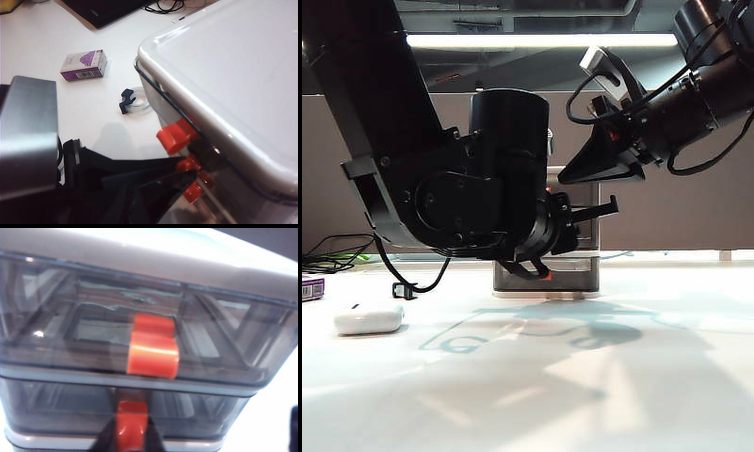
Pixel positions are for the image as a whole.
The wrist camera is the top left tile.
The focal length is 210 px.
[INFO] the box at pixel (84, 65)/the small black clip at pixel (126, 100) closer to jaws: the small black clip
